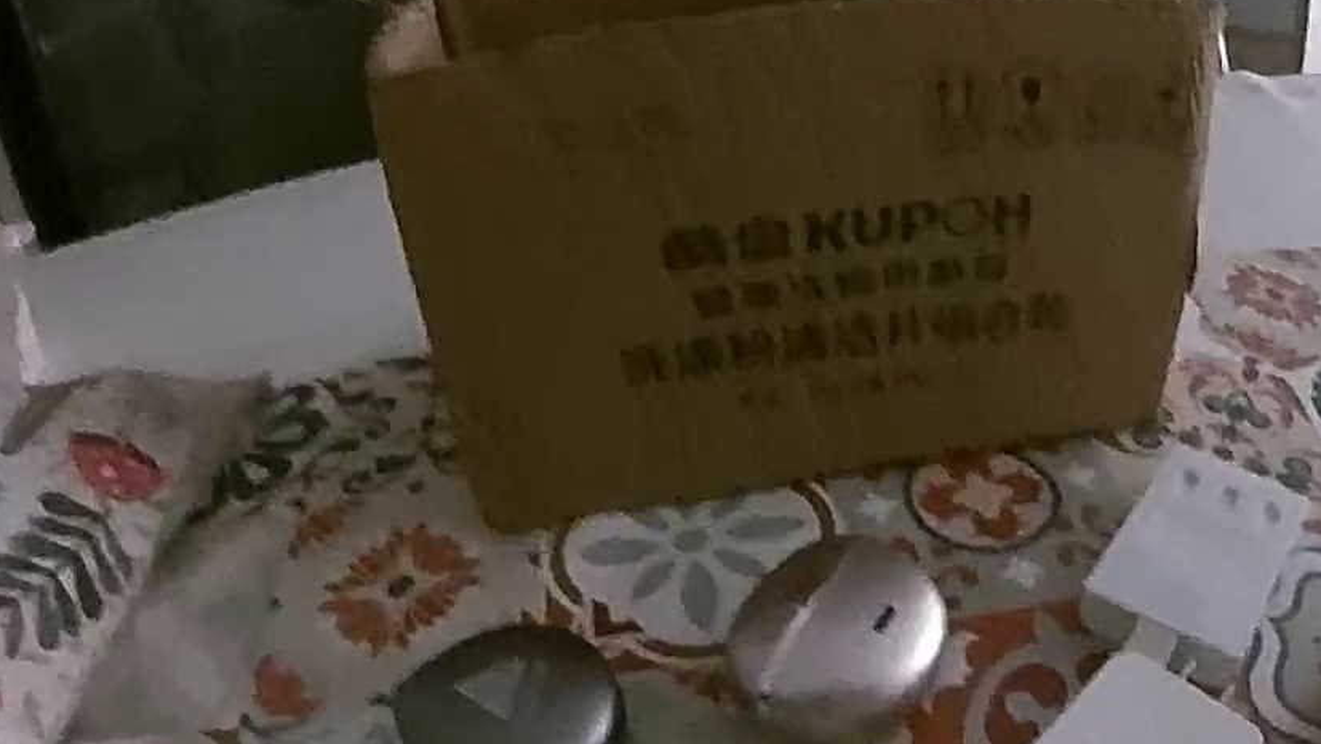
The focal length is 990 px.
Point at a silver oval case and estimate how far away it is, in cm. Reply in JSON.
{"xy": [837, 637], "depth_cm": 23.0}
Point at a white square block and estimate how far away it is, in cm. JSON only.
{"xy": [1131, 719], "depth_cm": 20.8}
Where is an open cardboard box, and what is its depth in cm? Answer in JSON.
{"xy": [802, 210], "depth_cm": 24.6}
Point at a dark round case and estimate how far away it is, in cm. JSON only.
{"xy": [509, 722], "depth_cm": 22.2}
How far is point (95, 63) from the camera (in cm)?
130.1
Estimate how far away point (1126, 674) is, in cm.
21.8
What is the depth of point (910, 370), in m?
0.286
